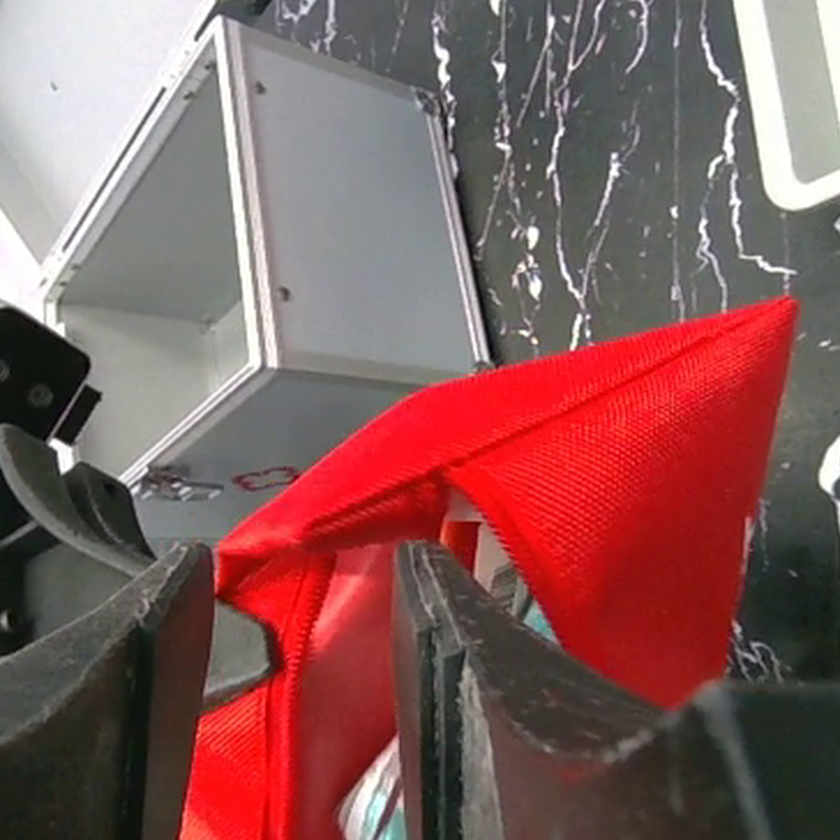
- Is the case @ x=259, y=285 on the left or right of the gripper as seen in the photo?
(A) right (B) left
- B
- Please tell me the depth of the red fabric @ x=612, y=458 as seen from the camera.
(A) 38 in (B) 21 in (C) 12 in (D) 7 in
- D
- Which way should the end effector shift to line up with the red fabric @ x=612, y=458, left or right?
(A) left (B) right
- B
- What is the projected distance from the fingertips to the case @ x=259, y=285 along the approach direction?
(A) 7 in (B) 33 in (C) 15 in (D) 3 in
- A
